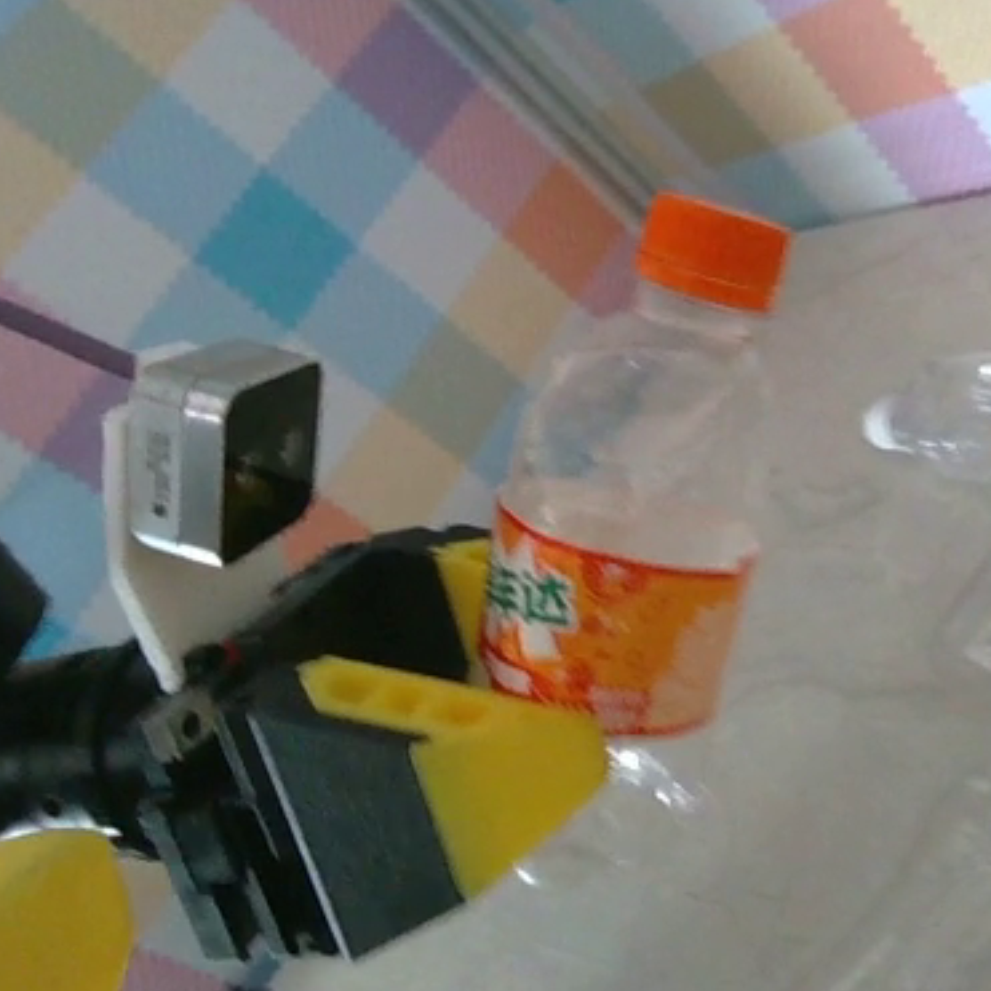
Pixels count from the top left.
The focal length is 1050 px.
Suppose the image is a map with north at the bottom. Is the orange cap at column 709, row 252 north of the bottle at column 626, row 543?
Answer:
No.
Which image direction, left or right, takes a centred tool away from the orange cap at column 709, row 252?
Answer:
Left.
Suppose the orange cap at column 709, row 252 and a cup placed at the exact middle of the image trade positions. Which way does the cup travel, right or left?
Answer:
Right.
